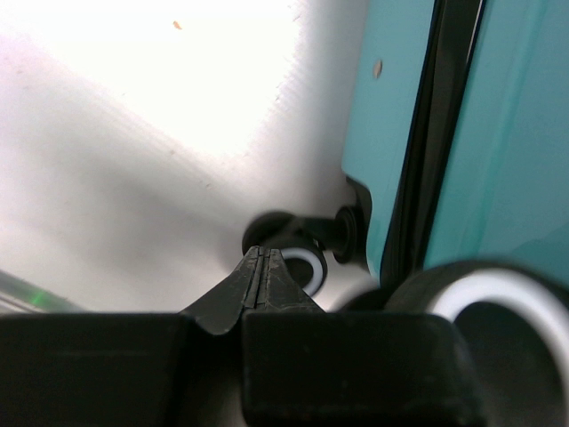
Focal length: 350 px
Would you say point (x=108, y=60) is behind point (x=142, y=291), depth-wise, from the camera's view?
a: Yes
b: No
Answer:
b
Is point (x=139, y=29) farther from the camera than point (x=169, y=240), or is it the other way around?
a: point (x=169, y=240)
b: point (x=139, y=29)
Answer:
a
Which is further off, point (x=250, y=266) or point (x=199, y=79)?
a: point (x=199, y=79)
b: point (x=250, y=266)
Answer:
a
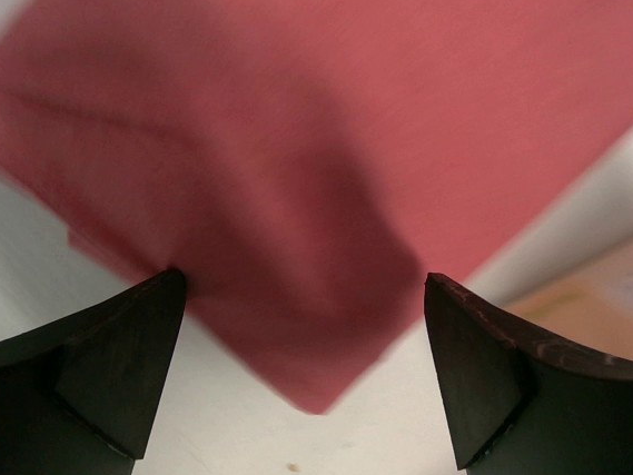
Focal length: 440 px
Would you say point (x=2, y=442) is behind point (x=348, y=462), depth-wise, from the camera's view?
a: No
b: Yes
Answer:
a
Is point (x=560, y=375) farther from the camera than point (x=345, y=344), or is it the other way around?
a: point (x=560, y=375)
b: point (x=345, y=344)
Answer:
b
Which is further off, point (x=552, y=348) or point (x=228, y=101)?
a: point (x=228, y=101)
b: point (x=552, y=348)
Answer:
a
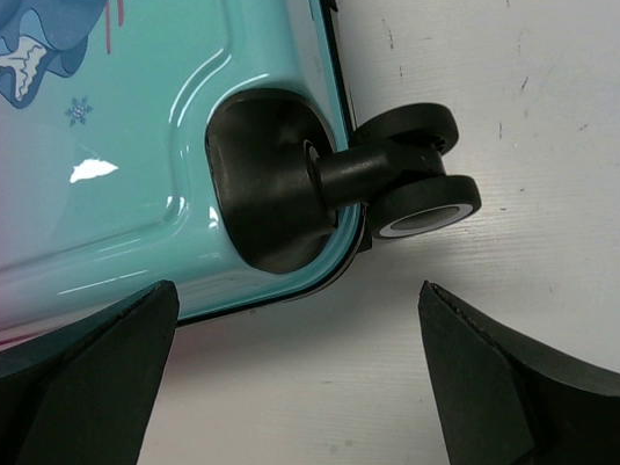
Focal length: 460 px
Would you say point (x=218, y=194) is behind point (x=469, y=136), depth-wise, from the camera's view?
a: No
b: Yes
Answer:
a
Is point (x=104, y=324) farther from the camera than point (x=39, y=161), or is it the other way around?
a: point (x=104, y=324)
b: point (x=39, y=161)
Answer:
b
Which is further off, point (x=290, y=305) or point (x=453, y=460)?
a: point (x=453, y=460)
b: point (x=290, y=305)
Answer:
b
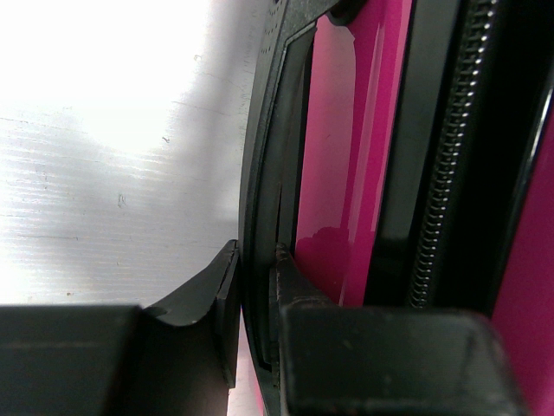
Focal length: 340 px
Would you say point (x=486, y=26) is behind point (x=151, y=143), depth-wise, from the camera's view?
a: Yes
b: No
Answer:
b
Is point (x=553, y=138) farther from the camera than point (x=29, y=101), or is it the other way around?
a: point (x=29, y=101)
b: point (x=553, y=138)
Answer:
a
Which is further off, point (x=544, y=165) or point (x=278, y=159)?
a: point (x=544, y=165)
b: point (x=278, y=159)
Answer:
b
